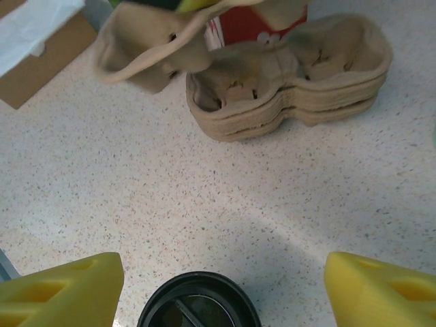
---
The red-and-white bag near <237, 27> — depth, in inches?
12.7 inches
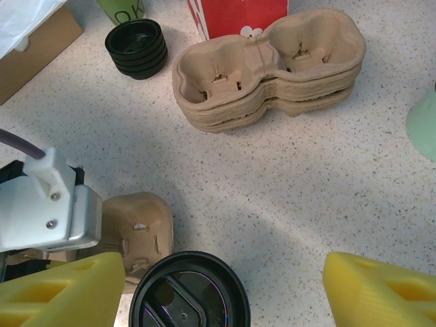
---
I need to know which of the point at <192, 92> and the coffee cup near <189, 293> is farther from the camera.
The point at <192, 92>
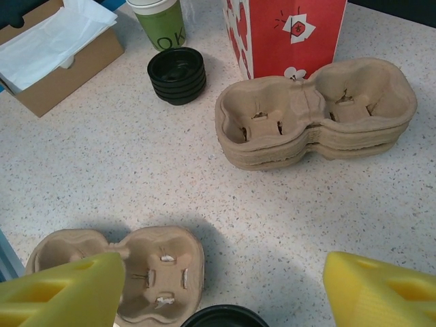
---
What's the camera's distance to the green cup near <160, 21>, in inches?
17.3 inches
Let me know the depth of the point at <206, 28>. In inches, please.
21.1 inches
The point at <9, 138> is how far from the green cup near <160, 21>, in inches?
13.4 inches
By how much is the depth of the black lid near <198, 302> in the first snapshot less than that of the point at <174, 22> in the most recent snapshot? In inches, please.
11.0 inches
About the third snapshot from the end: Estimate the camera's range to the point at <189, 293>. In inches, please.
7.0 inches
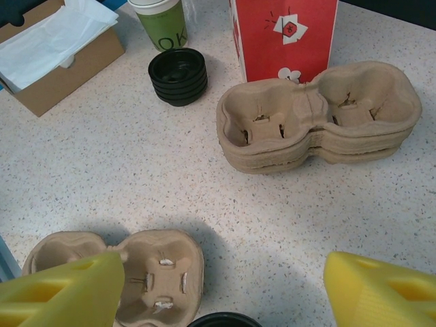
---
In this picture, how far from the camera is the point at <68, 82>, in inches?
19.0 inches
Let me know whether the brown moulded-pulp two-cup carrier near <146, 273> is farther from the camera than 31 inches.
No
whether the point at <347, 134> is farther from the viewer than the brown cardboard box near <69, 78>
No
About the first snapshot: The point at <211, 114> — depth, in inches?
10.9 inches
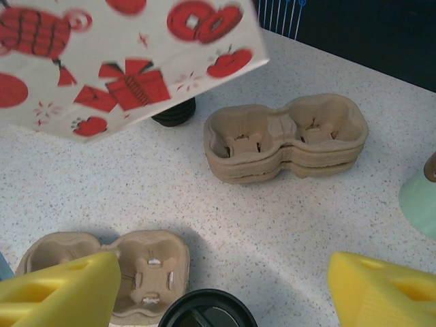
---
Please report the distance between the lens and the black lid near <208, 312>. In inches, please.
8.5 inches
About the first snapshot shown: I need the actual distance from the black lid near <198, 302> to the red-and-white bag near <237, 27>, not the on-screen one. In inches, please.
11.8 inches
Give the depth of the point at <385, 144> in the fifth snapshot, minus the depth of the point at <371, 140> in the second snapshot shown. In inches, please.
4.2 inches
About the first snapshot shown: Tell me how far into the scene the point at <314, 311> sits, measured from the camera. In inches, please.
10.4 inches
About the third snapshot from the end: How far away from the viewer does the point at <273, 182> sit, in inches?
14.2 inches
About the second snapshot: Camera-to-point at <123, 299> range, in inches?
12.0 inches
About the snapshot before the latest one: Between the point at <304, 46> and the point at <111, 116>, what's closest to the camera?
The point at <304, 46>
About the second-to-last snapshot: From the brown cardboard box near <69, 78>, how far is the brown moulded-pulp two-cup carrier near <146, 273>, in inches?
14.9 inches
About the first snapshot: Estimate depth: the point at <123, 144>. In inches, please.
15.6 inches
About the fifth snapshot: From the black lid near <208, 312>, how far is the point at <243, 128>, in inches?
10.0 inches
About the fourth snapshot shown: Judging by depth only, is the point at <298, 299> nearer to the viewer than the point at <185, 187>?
Yes
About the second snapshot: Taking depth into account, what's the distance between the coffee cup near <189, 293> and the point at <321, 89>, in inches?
9.4 inches
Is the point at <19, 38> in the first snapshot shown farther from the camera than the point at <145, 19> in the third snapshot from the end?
Yes
